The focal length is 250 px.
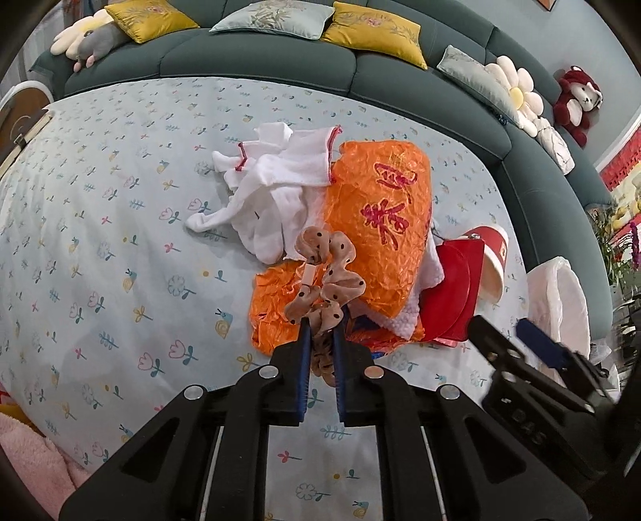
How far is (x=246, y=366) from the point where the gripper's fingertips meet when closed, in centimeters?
7.4

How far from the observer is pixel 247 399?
6.3 cm

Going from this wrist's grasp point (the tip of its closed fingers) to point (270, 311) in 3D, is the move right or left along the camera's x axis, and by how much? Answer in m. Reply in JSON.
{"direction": "left", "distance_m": 0.036}

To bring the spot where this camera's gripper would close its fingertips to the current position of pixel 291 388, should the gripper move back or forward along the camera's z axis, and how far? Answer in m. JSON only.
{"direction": "back", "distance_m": 0.057}

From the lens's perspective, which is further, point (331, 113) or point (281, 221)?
point (331, 113)

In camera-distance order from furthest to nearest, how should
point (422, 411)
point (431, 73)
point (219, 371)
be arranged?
1. point (431, 73)
2. point (219, 371)
3. point (422, 411)

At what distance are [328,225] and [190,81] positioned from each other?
0.411 meters

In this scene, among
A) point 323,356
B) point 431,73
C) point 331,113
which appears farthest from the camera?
point 431,73

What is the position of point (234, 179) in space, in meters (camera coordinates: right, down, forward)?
(-0.081, -0.076, 0.213)

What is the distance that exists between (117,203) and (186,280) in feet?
0.428

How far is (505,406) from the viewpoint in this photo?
2.78 inches

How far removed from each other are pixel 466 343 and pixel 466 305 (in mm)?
75

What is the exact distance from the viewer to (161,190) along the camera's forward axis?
20.7 cm

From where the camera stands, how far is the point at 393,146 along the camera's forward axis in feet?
0.586

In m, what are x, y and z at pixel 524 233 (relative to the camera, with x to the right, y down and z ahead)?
(0.679, -0.090, 0.617)

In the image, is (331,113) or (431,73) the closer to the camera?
(331,113)

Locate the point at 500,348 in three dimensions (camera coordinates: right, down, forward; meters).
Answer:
(0.099, 0.049, 0.104)

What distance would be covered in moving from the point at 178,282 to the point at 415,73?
0.958 m

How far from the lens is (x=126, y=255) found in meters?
0.171

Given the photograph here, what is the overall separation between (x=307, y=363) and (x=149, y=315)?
0.483ft

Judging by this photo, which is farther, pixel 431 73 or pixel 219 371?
pixel 431 73

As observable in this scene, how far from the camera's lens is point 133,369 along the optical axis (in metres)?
0.134

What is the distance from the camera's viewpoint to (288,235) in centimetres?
19.0

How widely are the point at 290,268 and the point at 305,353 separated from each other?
0.104m

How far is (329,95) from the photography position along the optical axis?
0.358 m

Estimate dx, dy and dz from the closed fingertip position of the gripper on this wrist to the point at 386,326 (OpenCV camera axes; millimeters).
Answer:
(48, 13, 43)

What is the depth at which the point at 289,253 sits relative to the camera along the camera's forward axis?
19.2 centimetres
